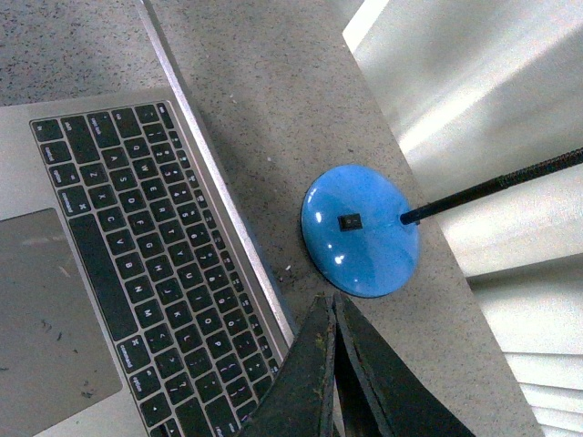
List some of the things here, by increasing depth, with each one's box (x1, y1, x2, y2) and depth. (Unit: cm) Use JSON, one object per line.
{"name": "silver laptop", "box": [0, 4, 292, 437], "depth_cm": 25.9}
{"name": "blue desk lamp", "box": [302, 147, 583, 298], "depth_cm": 34.6}

